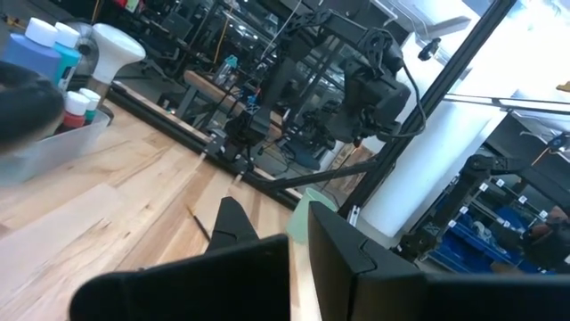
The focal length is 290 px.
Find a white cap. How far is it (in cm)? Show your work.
Pixel: (40, 30)
Edge pixels: (36, 42), (46, 22)
Size in pixels = √((46 - 36)² + (42 - 22)²) = 22 px
Real size ≈ 2.7 cm
Depth = focal length × real size / size in pixels = 290 × 2.7 / 22 = 35.6 cm
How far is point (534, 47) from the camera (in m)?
2.808
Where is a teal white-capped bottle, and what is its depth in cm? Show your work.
Pixel: (68, 35)
Edge pixels: (66, 25), (68, 82)
Size in pixels = √((68 - 66)² + (82 - 25)²) = 57 px
Real size ≈ 7.7 cm
Depth = focal length × real size / size in pixels = 290 × 7.7 / 57 = 39.2 cm
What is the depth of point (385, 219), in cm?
411.7
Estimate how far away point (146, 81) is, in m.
3.661
